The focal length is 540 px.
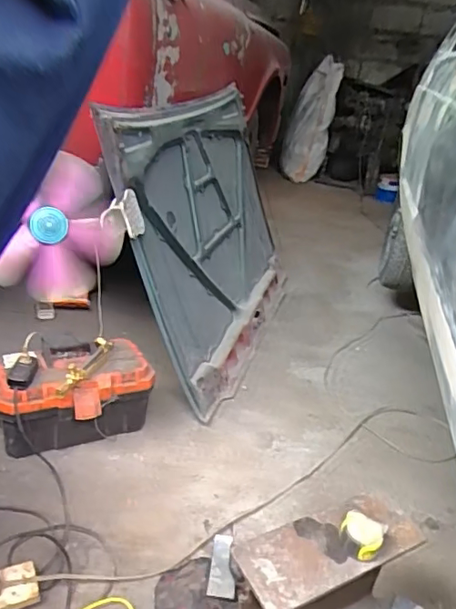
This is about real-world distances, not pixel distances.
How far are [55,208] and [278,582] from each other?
79.0cm

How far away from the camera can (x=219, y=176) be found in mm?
2011

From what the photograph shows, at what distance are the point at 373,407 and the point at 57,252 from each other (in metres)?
1.119

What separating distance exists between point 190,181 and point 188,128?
168mm

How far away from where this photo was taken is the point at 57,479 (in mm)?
1260

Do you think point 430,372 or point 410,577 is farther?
point 430,372

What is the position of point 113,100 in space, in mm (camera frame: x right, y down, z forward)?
(-275, -487, 1294)

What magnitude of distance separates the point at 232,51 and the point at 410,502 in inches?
67.43

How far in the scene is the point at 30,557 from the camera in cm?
106.0

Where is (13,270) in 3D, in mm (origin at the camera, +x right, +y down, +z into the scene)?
(-427, -68, 1062)

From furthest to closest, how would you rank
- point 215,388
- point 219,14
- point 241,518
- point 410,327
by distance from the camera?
point 410,327, point 219,14, point 215,388, point 241,518

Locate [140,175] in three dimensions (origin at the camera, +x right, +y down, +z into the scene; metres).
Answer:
(-0.220, -0.323, 1.357)

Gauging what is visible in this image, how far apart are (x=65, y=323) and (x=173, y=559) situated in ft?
3.628

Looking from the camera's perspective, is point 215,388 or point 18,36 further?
point 215,388

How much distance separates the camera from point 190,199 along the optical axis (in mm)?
1735

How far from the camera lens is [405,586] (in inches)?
45.46

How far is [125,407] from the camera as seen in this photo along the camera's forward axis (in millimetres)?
1379

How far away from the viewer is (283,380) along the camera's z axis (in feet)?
5.940

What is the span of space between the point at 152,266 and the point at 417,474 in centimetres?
89.7

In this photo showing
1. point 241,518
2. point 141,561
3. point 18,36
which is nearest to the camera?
point 18,36

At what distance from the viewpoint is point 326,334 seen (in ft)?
6.949

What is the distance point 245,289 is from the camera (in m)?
2.034
